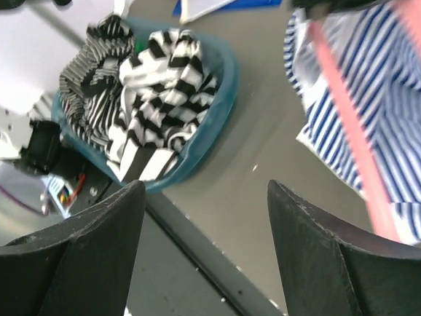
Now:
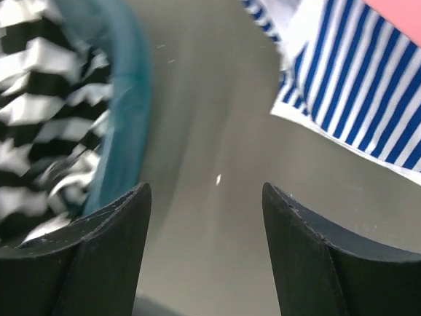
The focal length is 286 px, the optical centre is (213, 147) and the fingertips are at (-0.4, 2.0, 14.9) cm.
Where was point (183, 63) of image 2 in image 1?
[258, 96]
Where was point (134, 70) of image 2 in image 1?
[227, 91]
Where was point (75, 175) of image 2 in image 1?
[183, 133]
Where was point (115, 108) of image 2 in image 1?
[212, 108]
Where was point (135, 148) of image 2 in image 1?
[213, 135]
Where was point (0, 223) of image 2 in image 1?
[143, 145]
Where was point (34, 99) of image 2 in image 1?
[177, 92]
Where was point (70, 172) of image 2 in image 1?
[180, 131]
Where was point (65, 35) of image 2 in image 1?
[202, 66]
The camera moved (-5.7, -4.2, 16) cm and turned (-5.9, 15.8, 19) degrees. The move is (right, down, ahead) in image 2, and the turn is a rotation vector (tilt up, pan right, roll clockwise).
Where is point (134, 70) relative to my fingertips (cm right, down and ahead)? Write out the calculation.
Same point in image 1: (227, 91)
Lens distortion: small, but there's too little parallax to triangulate reliably
Estimated depth ≈ 18.8 cm
Right of the camera = (x - centre x) × depth / focal length = (134 - 213) × 18.8 / 286 = -5.2 cm
Down from the camera = (y - centre y) × depth / focal length = (70 - 147) × 18.8 / 286 = -5.1 cm
From the fingertips = (right, down, depth) - fingertips = (-5.2, -5.1, 18.8) - (-0.4, 2.0, 14.9) = (-4.8, -7.1, 3.9) cm
Is that point where the fingertips would close? no
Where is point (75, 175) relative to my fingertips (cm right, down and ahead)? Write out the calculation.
Same point in image 1: (183, 133)
Lens distortion: small
Without the rotation = (183, 133) rotated by (5.9, -15.8, -19) degrees = (91, 127)
Disparity in y = 127 - 175 = -48 px
Pixels from centre = 127 - 147 = -20 px
Depth = (focal length × move down - pixels from centre × move ahead) / disparity = (286 × (-4.2) - (-20) × 16) / (-48) = (-1201.2 - (-320)) / (-48) = -881.2 / (-48) = 18.4 cm
Right of the camera = (x - centre x) × depth / focal length = (75 - 213) × 18.4 / 286 = -8.9 cm
Down from the camera = (y - centre y) × depth / focal length = (175 - 147) × 18.4 / 286 = 1.8 cm
From the fingertips = (right, down, depth) - fingertips = (-8.9, 1.8, 18.4) - (-0.4, 2.0, 14.9) = (-8.5, -0.2, 3.5) cm
Is that point where the fingertips would close? no
